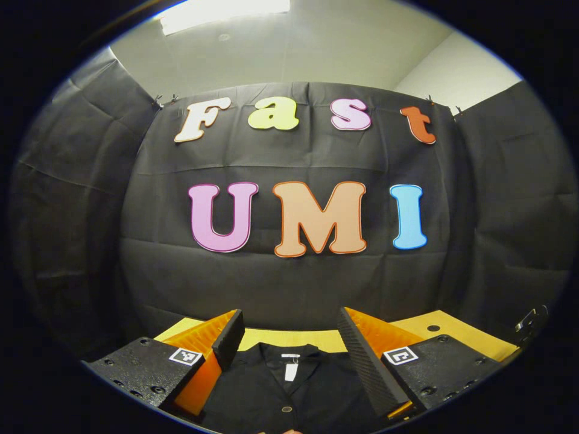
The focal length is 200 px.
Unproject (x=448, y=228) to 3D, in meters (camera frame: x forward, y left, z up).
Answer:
(0.587, -0.656, -0.050)

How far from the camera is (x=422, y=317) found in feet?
1.712

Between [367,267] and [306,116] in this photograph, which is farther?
[306,116]

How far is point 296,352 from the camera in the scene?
42.3 cm

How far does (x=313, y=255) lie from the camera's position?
0.639 meters

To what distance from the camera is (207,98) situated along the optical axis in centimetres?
80.3

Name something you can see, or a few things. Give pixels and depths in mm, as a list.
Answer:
- collar (290,355): 405 mm

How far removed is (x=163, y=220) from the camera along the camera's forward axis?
2.259ft

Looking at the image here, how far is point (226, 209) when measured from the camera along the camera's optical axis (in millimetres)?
690

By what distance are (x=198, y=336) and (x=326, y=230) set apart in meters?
0.586

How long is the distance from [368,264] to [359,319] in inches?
22.16

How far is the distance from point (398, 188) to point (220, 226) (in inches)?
27.02

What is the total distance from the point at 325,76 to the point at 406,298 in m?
2.315

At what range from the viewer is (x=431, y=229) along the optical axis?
0.600 m

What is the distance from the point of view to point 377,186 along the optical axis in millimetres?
637

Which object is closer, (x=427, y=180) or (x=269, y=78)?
(x=427, y=180)

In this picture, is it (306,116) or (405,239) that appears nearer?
(405,239)

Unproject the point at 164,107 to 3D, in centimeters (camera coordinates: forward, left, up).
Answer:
(81.7, 79.5, 78.8)
